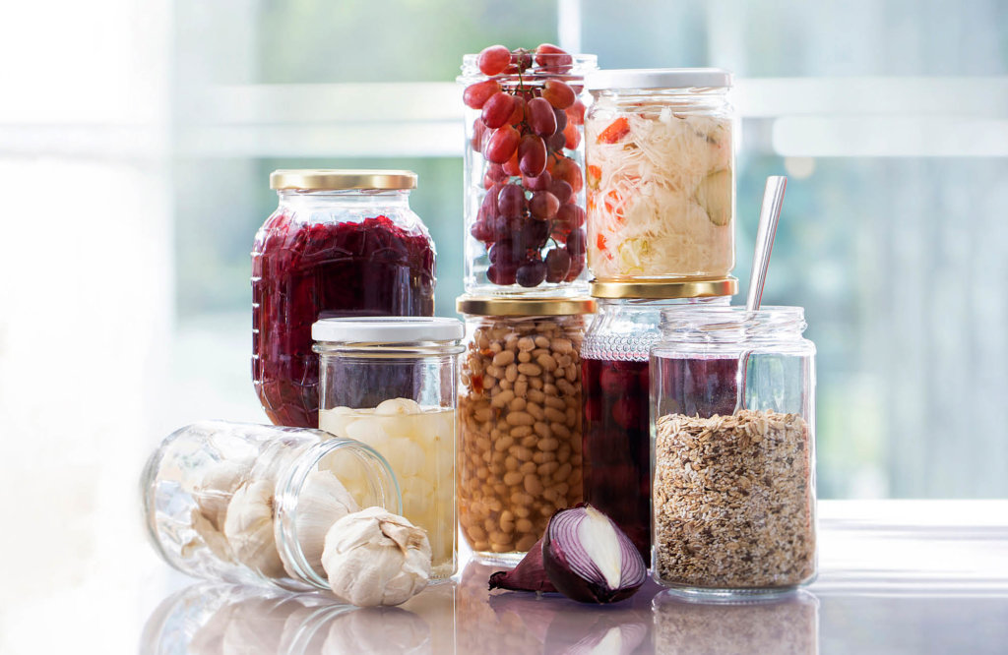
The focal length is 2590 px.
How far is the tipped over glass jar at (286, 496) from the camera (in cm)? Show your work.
Edges: (139, 486), (402, 510)
True span: about 14.6 cm
Span in the image = sqrt((402 - 139)^2 + (510 - 486)^2) = 264 px
Depth = focal length * true span / span in the image = 2590 * 14.6 / 264 = 143.2 cm
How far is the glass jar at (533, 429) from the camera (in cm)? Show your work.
Edges: (514, 297), (509, 565)
True span: about 15.5 cm
Span in the image = sqrt((514 - 509)^2 + (565 - 297)^2) = 268 px
Depth = focal length * true span / span in the image = 2590 * 15.5 / 268 = 149.8 cm
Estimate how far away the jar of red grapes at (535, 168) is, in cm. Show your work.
Edges: (528, 49), (528, 292)
True span: about 14.2 cm
Span in the image = 292 - 49 = 243 px
Depth = focal length * true span / span in the image = 2590 * 14.2 / 243 = 151.3 cm
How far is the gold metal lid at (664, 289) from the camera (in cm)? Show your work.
Edges: (591, 291), (738, 286)
True span: about 8.3 cm
Span in the image = sqrt((738 - 591)^2 + (291 - 286)^2) = 147 px
Depth = focal length * true span / span in the image = 2590 * 8.3 / 147 = 146.2 cm
